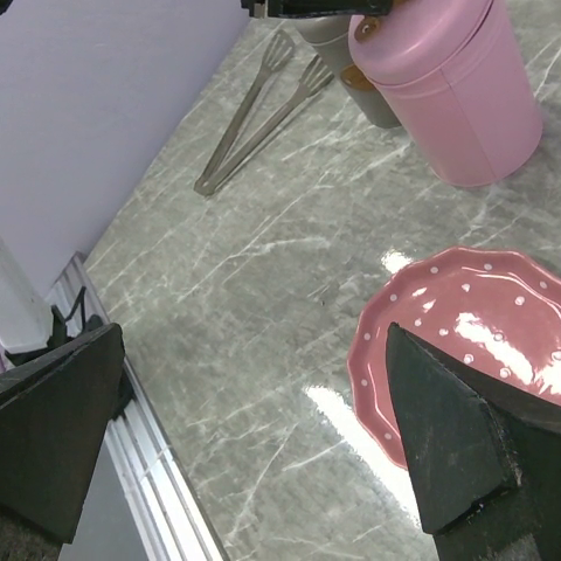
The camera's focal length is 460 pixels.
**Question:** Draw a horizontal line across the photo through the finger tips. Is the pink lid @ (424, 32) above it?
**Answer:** Yes.

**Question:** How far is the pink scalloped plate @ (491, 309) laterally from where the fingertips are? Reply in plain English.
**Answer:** Seen from the wrist camera, the pink scalloped plate is offset from the fingertips by 18.9 centimetres right.

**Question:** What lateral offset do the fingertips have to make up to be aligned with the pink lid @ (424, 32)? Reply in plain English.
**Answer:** Lining my fingers up with the pink lid @ (424, 32) takes a sideways move of 10.7 centimetres right.

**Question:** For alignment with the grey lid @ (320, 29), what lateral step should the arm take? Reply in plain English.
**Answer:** Relative to the jaws, the side-to-side position of the grey lid @ (320, 29) is 5.0 centimetres right.

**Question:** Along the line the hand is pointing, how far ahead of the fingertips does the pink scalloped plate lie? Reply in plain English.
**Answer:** Ignoring sideways offset, the pink scalloped plate is ahead of the fingertips along the approach axis by 14.3 centimetres.

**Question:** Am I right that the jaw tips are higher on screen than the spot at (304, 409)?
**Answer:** Yes.

